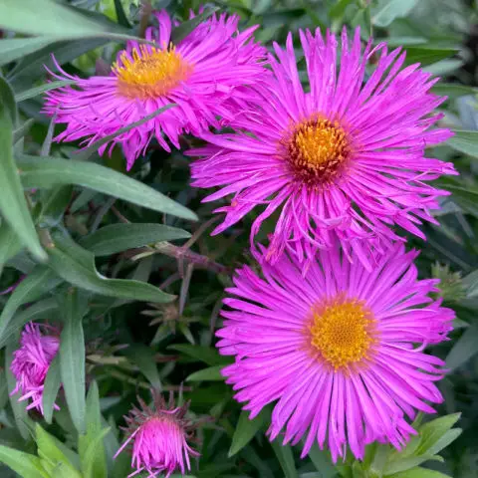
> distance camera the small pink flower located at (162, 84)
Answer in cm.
The camera is 16.7 centimeters from the small pink flower located at (162, 84).
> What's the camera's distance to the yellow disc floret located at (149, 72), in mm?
It's about 168 millimeters away.
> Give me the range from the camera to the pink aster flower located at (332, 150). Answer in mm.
160 millimeters or so.
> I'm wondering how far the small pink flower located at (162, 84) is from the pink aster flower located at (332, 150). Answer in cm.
The distance is about 3.2 centimeters.
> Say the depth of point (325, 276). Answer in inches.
6.5 inches from the camera.
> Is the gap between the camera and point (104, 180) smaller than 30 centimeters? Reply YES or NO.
YES.
